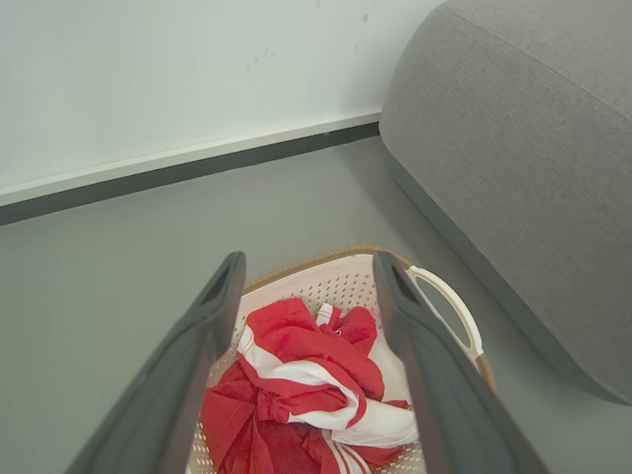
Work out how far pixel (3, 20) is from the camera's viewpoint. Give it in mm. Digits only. 338
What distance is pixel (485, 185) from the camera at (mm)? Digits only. 409
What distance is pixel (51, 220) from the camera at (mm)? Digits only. 514
